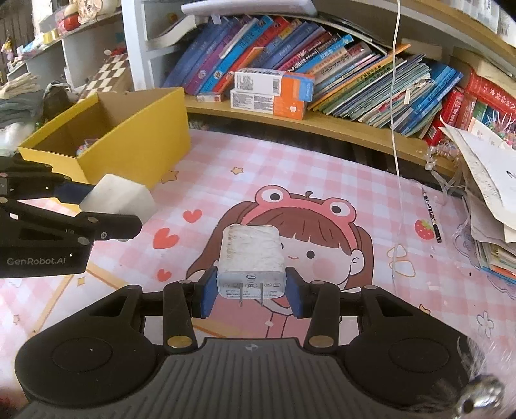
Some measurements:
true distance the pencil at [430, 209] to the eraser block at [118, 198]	42cm
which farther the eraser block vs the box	the box
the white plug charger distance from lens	14cm
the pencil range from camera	31cm
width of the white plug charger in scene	4cm
